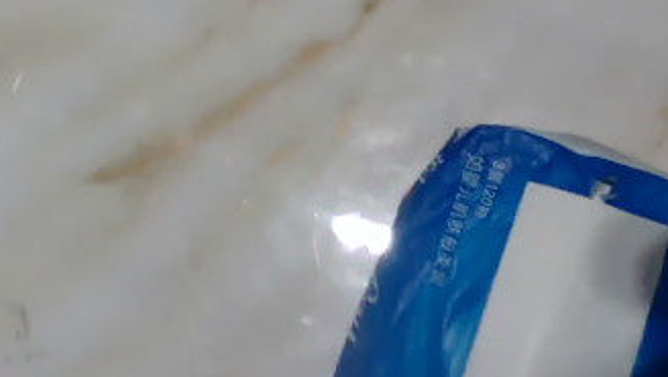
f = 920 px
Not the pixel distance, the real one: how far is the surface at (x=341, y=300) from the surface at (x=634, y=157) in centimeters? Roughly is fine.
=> Straight line: 11 cm.
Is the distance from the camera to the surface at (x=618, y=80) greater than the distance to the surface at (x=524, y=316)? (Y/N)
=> Y
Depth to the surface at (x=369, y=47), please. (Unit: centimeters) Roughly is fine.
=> Estimated at 33 cm.
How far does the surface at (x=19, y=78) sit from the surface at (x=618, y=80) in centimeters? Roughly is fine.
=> Approximately 21 cm.
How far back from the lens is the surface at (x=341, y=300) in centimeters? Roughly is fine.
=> 32 cm from the camera.
